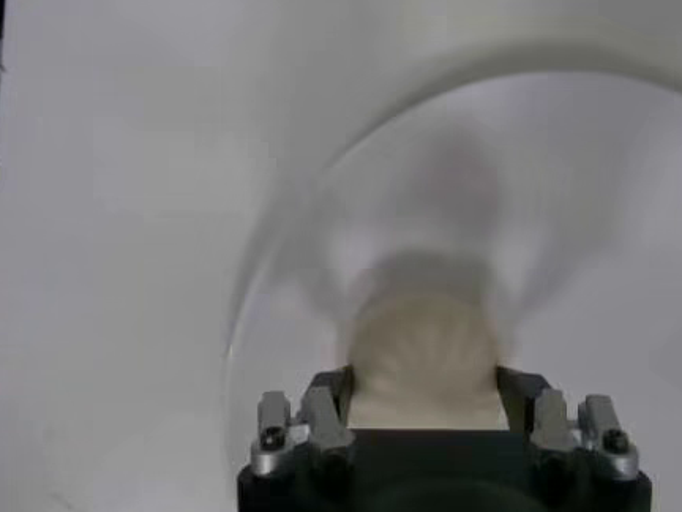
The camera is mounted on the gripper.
Q: Where along the depth axis is the plate at (x=649, y=250), counting from the camera? Tell me briefly.
A: 9.5 inches or so.
Q: From the camera, how far is the point at (x=567, y=320)? Answer in a sentence.
A: It's roughly 9.7 inches from the lens.
Q: Give me the depth of the point at (x=26, y=112). Tell me briefly.
A: About 10.4 inches from the camera.
Q: Depth estimate for the point at (x=562, y=139), please. Tell me briefly.
A: 9.1 inches from the camera.
Q: Let me know the depth of the point at (x=363, y=114). Tell me briefly.
A: Estimated at 10.0 inches.
